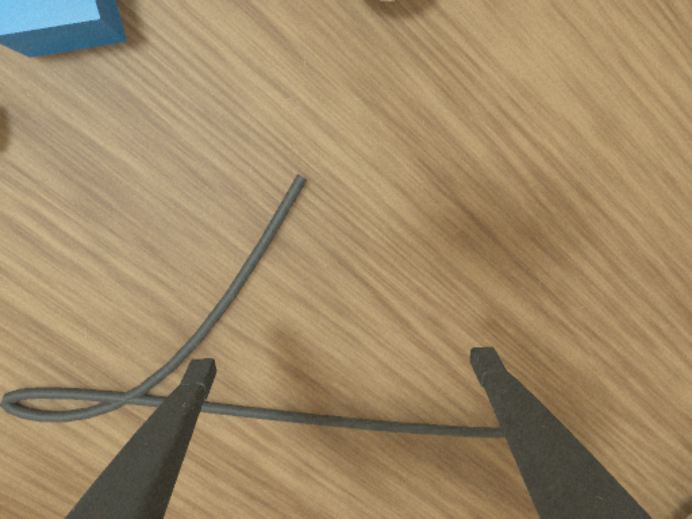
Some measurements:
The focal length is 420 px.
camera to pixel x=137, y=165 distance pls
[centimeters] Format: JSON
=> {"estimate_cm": 20.2}
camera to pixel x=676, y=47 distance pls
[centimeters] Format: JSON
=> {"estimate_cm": 22.4}
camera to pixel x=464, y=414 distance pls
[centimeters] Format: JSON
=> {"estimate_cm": 24.9}
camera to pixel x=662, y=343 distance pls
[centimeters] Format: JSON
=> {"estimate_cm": 25.6}
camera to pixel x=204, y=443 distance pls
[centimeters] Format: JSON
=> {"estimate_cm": 23.2}
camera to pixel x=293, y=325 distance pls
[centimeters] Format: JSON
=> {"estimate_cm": 22.6}
